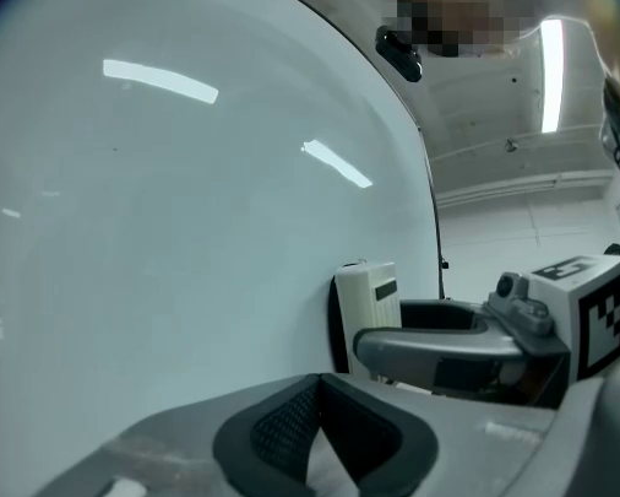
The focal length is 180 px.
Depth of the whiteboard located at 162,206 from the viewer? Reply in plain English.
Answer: Looks like 9.1 cm.
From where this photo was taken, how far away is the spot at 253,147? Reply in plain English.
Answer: Its depth is about 13.7 cm.
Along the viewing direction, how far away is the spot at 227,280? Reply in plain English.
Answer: 10.8 cm.
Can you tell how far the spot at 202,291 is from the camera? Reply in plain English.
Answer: Around 9.8 cm.
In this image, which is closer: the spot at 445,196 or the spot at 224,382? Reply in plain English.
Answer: That would be the spot at 224,382.
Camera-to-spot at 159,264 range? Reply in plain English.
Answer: Depth: 8.6 cm.
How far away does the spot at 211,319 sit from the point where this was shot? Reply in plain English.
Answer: 9.7 cm or so.
